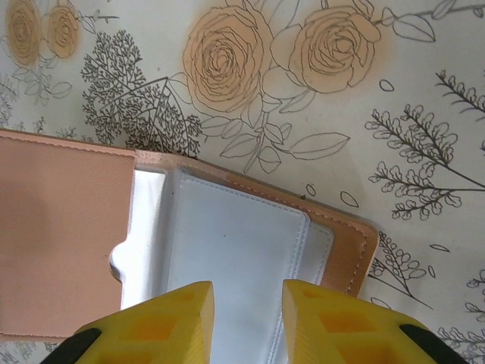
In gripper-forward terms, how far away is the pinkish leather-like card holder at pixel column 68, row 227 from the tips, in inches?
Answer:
1.5 inches
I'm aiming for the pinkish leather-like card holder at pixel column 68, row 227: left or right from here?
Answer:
left
